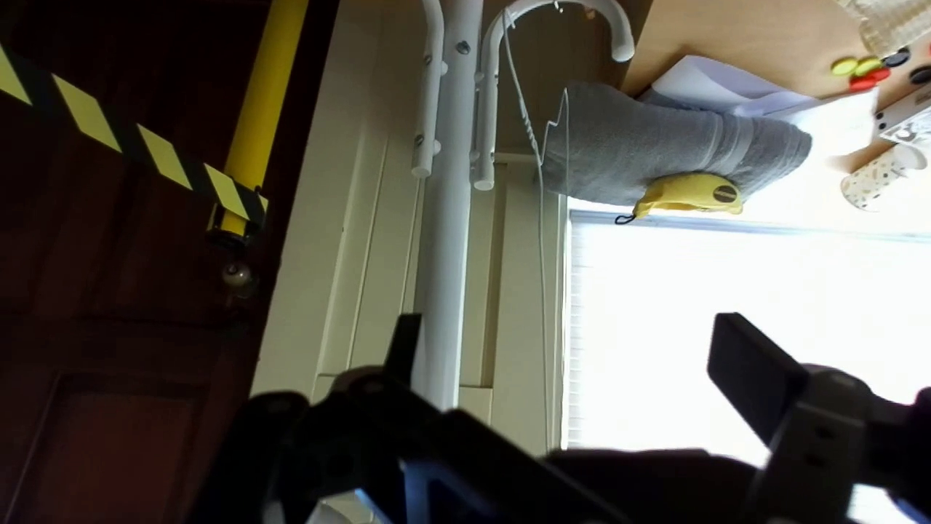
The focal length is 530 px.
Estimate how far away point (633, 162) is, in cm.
86.6
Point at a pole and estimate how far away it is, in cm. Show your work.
Location: (447, 188)
Opposite edges: (424, 202), (469, 205)
Apparent size = sqrt((469 - 424)^2 + (205 - 202)^2) = 45 px
Physical size ≈ 3.5 cm
Distance from the camera = focal length * physical size / apparent size = 530 * 3.5 / 45 = 41.2 cm
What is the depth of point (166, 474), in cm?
95.3
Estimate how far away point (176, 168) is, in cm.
72.6
